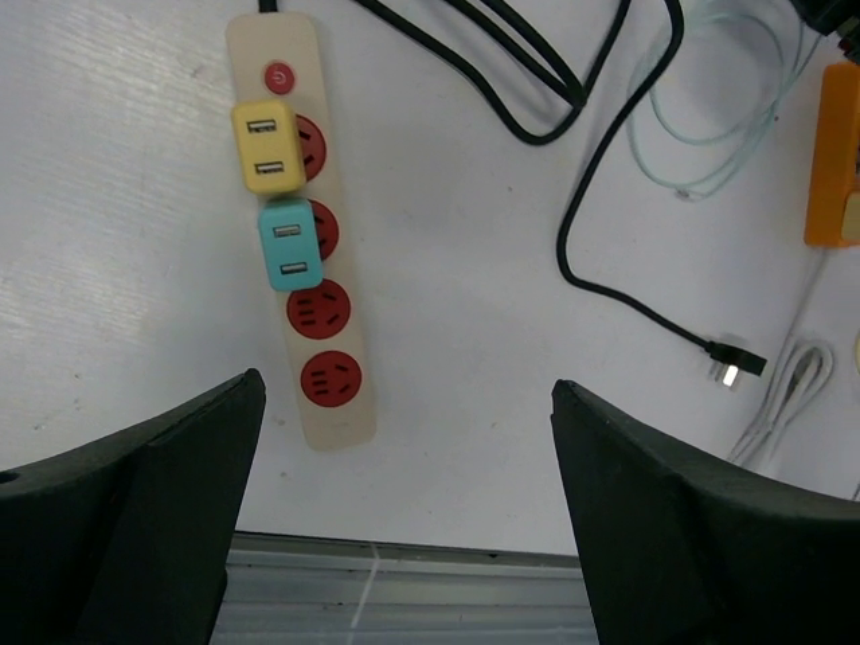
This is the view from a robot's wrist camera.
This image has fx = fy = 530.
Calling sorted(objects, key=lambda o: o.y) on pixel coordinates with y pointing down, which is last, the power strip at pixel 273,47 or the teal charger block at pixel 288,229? The teal charger block.
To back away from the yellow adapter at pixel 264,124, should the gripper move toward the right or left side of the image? Right.
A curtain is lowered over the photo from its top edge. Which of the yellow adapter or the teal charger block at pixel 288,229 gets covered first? The yellow adapter.
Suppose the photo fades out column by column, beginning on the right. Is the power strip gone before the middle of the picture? No.
